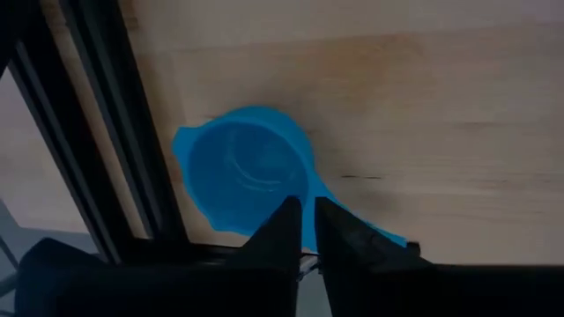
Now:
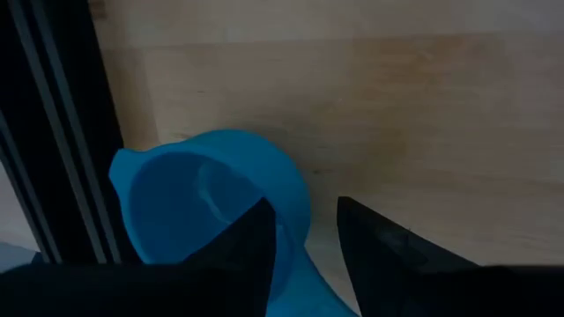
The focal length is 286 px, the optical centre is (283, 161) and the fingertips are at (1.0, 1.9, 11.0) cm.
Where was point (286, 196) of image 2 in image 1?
[301, 145]
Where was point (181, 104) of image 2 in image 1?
[204, 92]
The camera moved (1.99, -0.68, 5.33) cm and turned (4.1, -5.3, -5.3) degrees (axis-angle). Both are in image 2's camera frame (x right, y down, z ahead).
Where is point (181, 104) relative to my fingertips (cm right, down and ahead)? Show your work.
Same point in image 1: (204, 92)
Lens distortion: small
With the camera's turn undone = (204, 92) rotated by (-4.1, 5.3, 5.3) degrees = (238, 109)
Disparity in x = 238 - 181 = 57 px
Pixels from centre = 238 - 283 = -45 px
Depth = (focal length * move right - pixels from centre * move ahead) / disparity = (286 * 1.99 - (-45) * 5.33) / 57 = (569.14 - (-239.85)) / 57 = 808.99 / 57 = 14.2 cm
Right of the camera = (x - centre x) * depth / focal length = (181 - 283) * 14.2 / 286 = -5.1 cm
Down from the camera = (y - centre y) * depth / focal length = (104 - 161) * 14.2 / 286 = -2.8 cm
From the fingertips = (right, down, depth) - fingertips = (-5.1, -2.8, 14.2) - (1.0, 1.9, 11.0) = (-6.1, -4.7, 3.2) cm
Between the fingers? no
